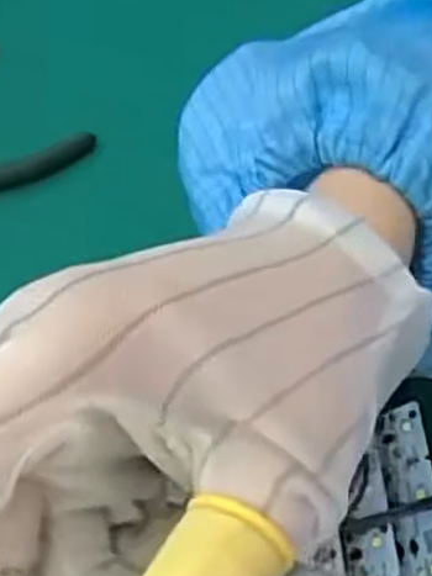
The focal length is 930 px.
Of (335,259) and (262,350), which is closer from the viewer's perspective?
(262,350)

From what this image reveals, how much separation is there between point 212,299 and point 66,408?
0.03 m

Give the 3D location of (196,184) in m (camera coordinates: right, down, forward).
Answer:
(-0.005, -0.030, 0.266)

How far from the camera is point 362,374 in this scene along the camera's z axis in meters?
0.17

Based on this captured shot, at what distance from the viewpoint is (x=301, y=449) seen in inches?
6.13

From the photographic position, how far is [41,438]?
0.15 m

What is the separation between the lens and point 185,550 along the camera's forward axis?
14.7cm

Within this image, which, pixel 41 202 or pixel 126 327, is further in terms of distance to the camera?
pixel 41 202

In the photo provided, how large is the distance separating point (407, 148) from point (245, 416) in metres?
0.10

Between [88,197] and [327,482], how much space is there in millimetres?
294

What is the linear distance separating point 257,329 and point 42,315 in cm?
3.8

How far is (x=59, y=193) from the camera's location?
1.401 ft

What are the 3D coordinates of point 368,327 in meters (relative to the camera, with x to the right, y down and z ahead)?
(0.029, 0.007, 0.180)

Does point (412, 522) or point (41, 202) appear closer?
point (412, 522)

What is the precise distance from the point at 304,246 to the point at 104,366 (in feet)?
0.17

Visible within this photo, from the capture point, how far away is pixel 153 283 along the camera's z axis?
0.536 ft

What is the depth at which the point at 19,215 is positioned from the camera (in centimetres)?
41.9

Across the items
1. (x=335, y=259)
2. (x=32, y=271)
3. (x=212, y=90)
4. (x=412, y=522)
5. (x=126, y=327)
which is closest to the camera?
(x=126, y=327)

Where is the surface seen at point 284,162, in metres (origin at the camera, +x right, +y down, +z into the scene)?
(0.018, -0.033, 0.244)

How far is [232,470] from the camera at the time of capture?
157mm

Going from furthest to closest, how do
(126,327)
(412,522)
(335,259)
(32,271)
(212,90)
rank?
(32,271) → (412,522) → (212,90) → (335,259) → (126,327)

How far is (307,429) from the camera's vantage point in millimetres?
158

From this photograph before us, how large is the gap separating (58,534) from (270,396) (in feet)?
0.16
